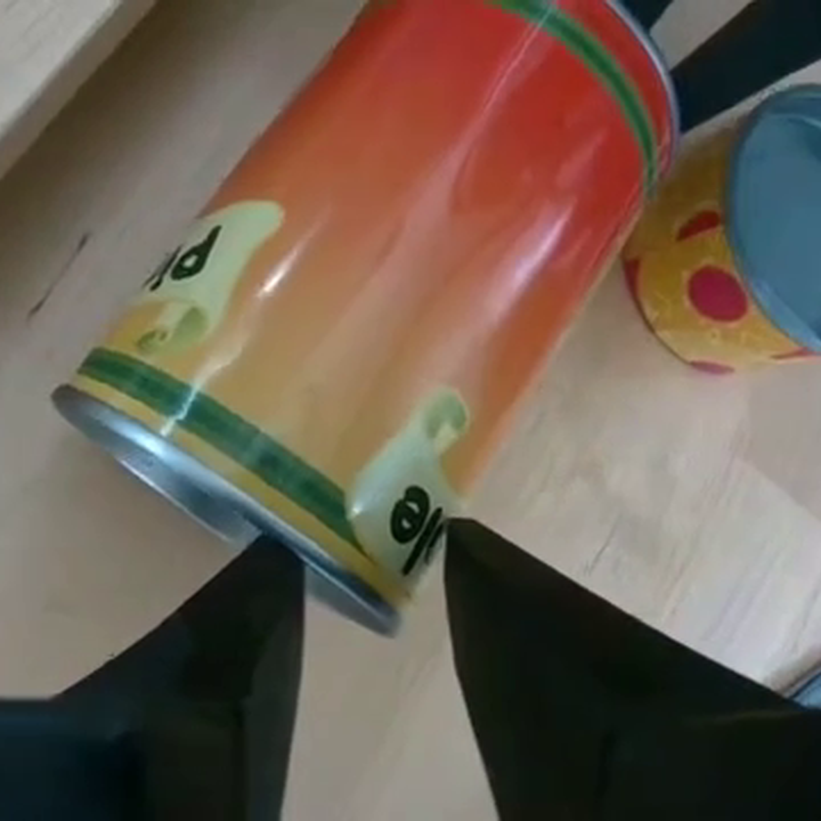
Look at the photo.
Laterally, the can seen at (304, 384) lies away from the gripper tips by 0.010 m left.
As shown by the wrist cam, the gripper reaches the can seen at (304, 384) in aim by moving up.
